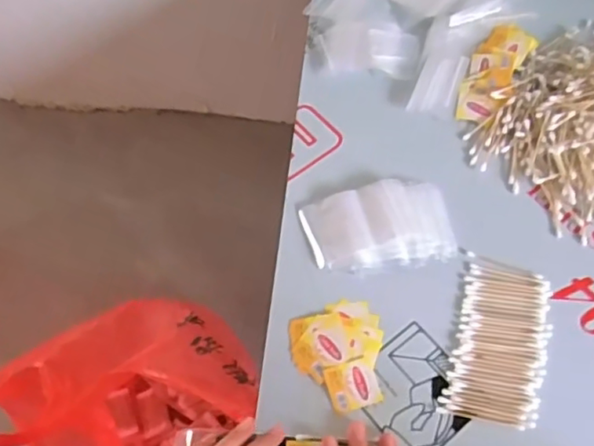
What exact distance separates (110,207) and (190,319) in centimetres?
44.8

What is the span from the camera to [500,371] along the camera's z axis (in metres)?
0.516

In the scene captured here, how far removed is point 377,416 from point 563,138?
1.119ft

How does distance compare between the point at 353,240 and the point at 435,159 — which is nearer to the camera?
the point at 353,240

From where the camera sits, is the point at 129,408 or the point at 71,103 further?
the point at 71,103

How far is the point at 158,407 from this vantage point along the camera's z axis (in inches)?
36.51

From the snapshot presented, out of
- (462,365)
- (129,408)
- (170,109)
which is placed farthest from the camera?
(170,109)

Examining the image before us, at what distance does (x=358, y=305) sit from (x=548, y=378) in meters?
0.171

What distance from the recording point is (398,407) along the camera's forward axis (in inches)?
19.96

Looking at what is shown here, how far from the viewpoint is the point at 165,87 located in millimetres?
1226

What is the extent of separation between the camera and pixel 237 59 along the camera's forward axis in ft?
3.830

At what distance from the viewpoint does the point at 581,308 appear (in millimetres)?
546

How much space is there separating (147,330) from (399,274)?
374mm

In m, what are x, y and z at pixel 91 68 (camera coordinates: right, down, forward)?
(-0.435, -0.326, 1.231)

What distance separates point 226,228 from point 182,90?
1.074ft

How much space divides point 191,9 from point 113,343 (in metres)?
0.690

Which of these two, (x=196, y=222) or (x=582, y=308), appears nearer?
(x=582, y=308)

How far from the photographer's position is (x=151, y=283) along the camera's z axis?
3.500 ft

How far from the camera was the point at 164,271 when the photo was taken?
1.079 m

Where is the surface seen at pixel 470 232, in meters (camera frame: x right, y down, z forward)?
(0.168, 0.009, 0.582)

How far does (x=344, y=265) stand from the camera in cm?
56.4

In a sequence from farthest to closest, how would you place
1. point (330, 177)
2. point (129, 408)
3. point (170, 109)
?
point (170, 109) → point (129, 408) → point (330, 177)

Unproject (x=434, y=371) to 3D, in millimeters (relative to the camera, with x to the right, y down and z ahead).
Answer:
(119, 130, 519)
